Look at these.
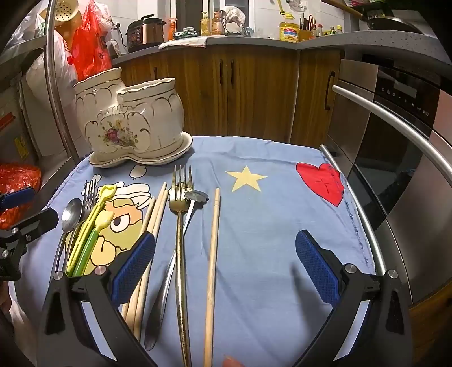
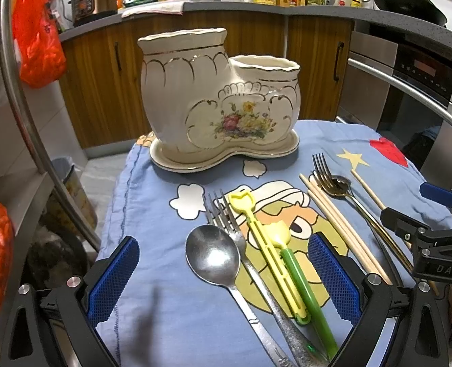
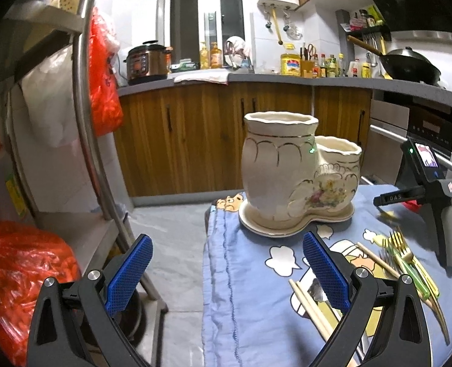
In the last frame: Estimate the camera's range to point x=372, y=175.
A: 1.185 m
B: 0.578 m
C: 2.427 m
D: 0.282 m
B: 0.578 m
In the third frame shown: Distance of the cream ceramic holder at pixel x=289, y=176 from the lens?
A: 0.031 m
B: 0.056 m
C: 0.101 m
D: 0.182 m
D: 0.182 m
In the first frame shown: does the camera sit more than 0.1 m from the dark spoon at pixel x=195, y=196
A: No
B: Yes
B: Yes
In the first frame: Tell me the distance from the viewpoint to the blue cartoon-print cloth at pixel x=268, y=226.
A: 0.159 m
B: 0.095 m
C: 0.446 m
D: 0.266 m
A: 0.159 m
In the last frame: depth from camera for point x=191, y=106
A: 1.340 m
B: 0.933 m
B: 0.933 m
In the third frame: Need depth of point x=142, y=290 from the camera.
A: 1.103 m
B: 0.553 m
B: 0.553 m
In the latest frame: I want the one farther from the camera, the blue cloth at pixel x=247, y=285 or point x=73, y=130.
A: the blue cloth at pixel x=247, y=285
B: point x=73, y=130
B: point x=73, y=130
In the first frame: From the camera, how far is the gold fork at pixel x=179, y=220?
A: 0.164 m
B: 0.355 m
A: 0.164 m
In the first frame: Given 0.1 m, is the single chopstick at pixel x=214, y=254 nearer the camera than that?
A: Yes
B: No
B: No
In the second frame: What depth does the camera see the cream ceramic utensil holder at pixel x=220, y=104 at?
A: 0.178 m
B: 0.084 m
A: 0.178 m
